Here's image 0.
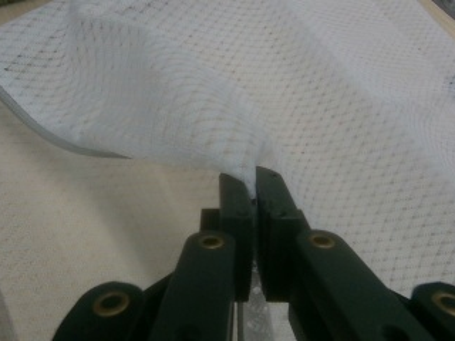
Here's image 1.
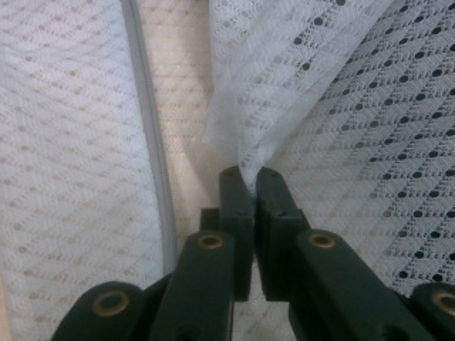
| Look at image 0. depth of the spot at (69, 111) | 17.0cm |
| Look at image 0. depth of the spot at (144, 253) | 15.9cm |
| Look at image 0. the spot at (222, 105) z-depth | 13.2cm |
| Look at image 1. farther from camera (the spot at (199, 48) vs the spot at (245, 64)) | The spot at (199, 48) |
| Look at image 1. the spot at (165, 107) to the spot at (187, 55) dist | 2.5cm |
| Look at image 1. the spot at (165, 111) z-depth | 12.5cm |
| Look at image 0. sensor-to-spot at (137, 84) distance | 15.8cm |
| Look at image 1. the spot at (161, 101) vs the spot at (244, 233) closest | The spot at (244, 233) |
